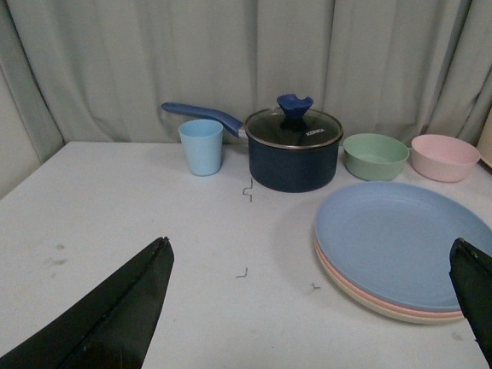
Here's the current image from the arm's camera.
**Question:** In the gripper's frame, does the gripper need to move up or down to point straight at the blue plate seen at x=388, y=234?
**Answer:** down

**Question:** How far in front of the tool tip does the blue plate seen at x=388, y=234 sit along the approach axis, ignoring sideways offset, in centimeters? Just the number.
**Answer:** 28.6

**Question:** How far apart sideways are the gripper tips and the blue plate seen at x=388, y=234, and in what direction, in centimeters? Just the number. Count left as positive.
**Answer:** -15.1

